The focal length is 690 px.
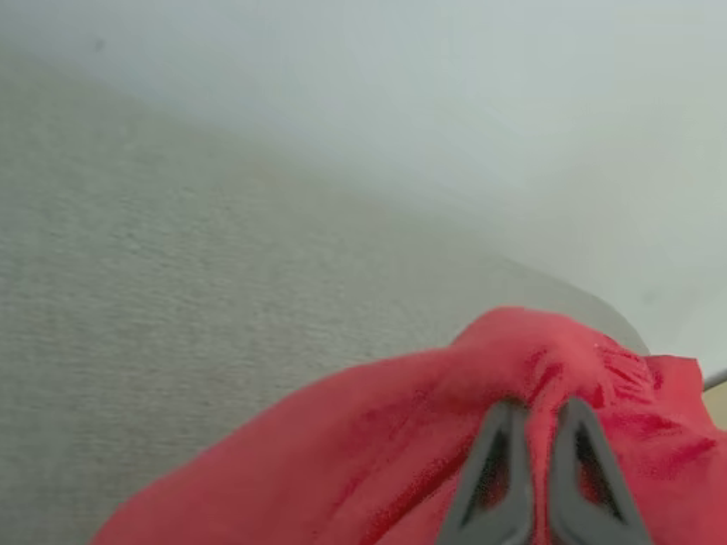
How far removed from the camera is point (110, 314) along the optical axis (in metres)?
0.247

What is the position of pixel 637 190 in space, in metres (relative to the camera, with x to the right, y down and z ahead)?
(0.291, -0.091, 0.716)

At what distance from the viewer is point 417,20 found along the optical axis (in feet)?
1.662

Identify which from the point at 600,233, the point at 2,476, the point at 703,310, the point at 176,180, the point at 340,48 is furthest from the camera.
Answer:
the point at 703,310

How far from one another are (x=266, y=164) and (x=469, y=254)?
158 millimetres

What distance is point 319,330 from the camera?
31.1 cm

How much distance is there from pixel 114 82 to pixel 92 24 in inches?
1.66

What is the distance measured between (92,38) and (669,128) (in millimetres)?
481

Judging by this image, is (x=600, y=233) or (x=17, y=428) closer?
(x=17, y=428)

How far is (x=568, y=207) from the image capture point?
71.9 centimetres

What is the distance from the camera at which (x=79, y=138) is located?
297 mm

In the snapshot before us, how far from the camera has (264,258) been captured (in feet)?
1.053

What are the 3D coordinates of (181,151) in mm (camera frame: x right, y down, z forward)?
(-77, -51, 335)

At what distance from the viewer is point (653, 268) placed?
0.868 m

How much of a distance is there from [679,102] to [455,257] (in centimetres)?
31.9

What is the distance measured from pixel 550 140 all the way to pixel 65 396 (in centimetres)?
50.7

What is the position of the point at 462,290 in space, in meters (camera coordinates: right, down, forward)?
(0.060, 0.011, 0.426)

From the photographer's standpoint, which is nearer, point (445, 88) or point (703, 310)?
point (445, 88)

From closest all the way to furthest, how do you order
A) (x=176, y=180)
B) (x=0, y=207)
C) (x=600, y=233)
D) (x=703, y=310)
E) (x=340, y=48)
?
(x=0, y=207) → (x=176, y=180) → (x=340, y=48) → (x=600, y=233) → (x=703, y=310)

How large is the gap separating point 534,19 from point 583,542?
0.509m

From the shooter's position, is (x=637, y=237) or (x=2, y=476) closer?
(x=2, y=476)

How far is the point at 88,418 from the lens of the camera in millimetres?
219

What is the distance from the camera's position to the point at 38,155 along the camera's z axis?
27.6 cm
